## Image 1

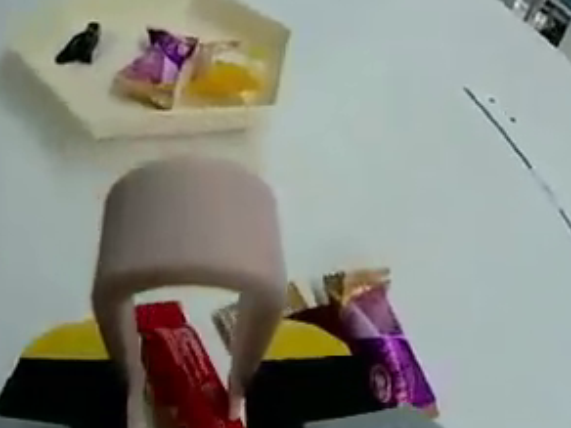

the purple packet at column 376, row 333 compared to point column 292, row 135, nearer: The purple packet at column 376, row 333.
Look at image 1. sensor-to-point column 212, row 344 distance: 181mm.
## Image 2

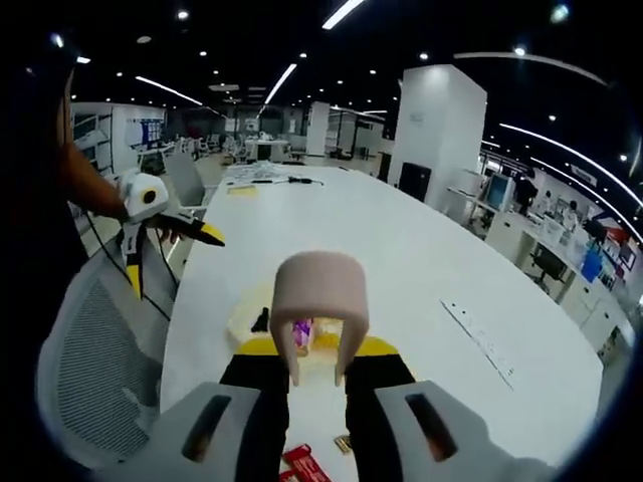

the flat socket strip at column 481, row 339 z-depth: 326mm.
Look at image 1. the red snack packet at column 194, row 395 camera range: 148mm.
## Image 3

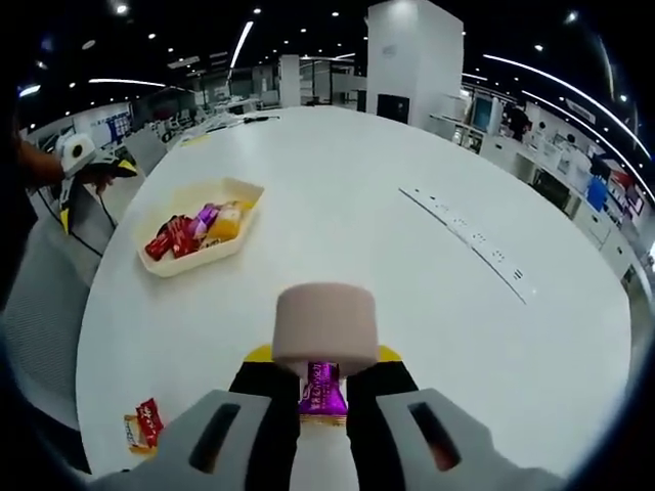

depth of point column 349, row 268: 233mm.
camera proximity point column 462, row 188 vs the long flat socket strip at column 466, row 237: The long flat socket strip at column 466, row 237.
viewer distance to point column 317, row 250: 254mm.
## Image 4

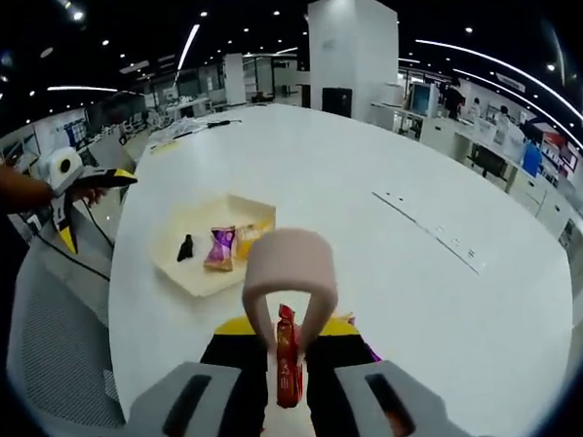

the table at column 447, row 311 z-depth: 208mm.
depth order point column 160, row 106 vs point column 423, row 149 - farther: Point column 160, row 106.
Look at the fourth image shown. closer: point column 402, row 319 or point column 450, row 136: Point column 402, row 319.
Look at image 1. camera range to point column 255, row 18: 324mm.
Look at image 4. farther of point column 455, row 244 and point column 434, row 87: Point column 434, row 87.
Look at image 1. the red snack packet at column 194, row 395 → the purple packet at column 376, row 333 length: 91mm.
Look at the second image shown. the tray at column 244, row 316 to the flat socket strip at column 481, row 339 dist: 492mm.
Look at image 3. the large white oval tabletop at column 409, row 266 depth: 233mm.
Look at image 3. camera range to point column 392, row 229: 283mm.
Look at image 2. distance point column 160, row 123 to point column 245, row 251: 7813mm.
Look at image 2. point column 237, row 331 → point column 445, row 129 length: 3094mm.
